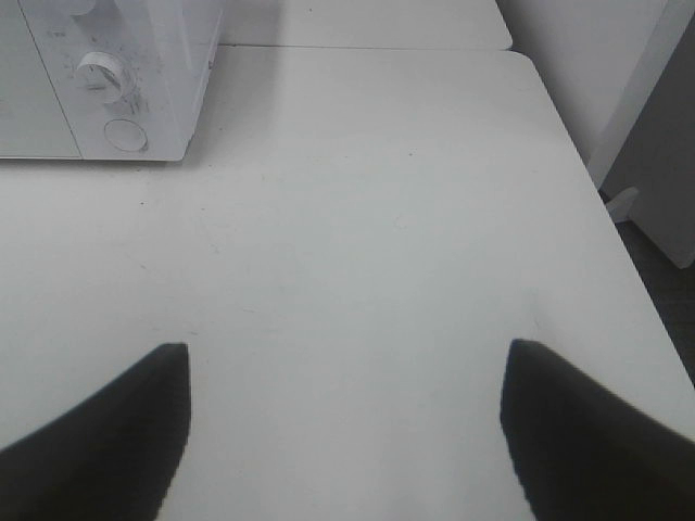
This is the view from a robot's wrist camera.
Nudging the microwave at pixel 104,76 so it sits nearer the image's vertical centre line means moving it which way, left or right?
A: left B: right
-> B
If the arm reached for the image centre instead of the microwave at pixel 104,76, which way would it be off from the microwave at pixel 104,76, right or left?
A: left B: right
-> B
